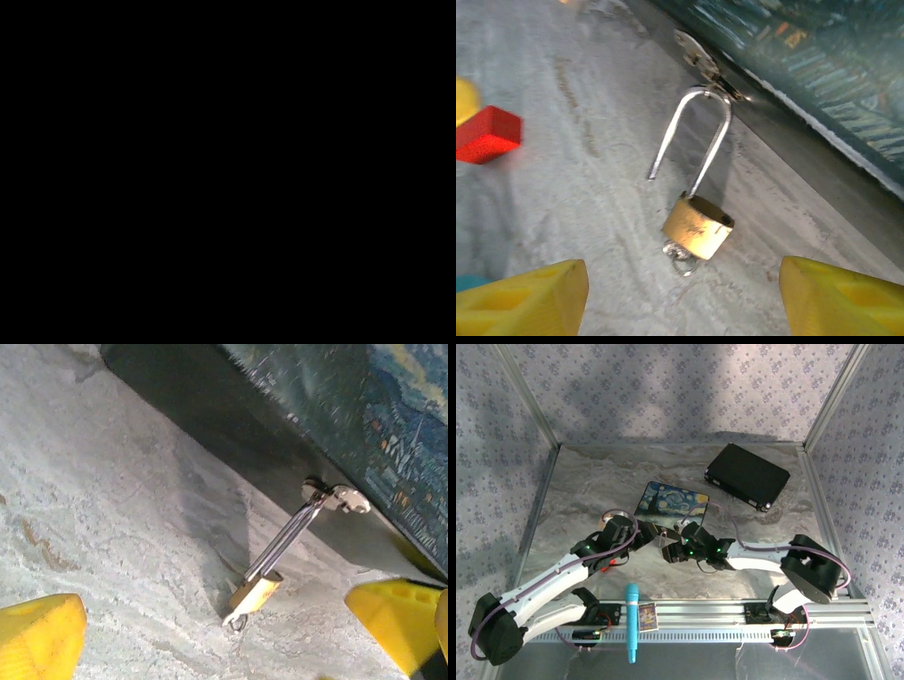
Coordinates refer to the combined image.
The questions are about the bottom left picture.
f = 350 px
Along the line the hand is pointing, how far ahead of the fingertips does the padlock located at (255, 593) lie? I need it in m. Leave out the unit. 0.088
